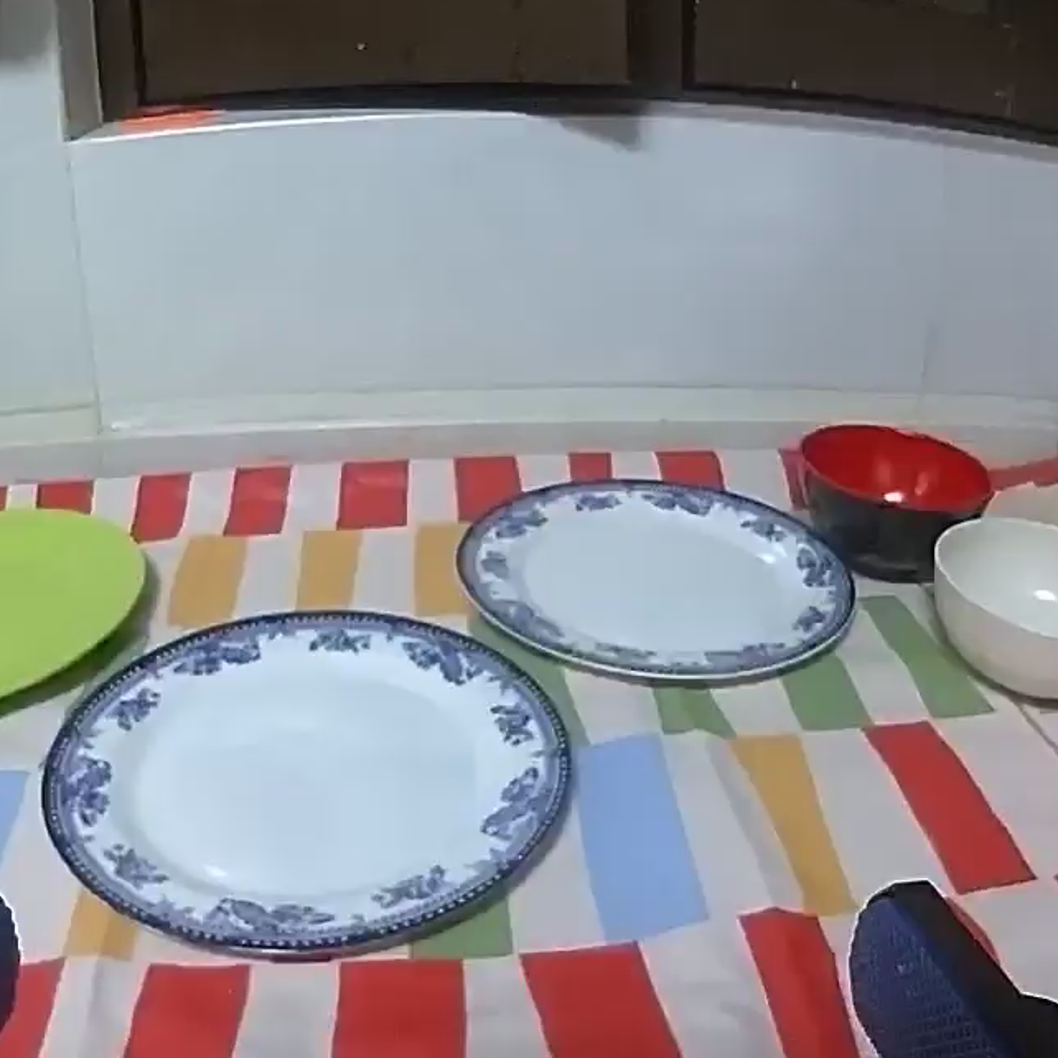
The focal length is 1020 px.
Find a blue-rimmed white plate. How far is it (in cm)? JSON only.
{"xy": [305, 777], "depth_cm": 42.3}
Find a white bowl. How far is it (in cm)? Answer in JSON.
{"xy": [1039, 590], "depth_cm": 48.9}
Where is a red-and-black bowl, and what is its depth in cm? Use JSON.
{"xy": [892, 510], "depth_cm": 50.5}
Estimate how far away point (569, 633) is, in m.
0.504
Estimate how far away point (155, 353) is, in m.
0.658
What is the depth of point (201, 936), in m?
0.336
